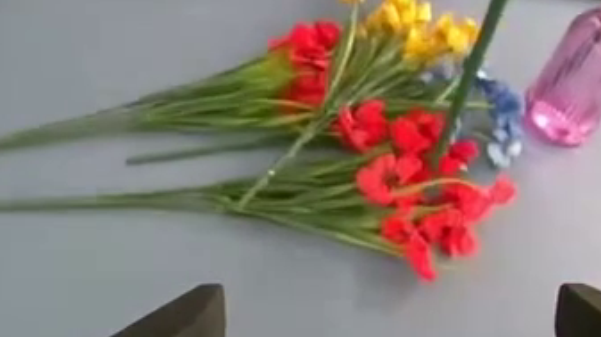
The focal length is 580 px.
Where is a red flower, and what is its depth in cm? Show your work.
Pixel: (391, 170)
Opposite edges: (367, 198), (399, 158)
Size in pixels = sqrt((399 - 367)^2 + (198 - 158)^2) = 51 px
Real size ≈ 3.5 cm
Distance = focal length * real size / size in pixels = 580 * 3.5 / 51 = 39.8 cm
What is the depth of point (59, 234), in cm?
35.9
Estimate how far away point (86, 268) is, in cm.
34.9
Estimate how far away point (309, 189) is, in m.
0.392
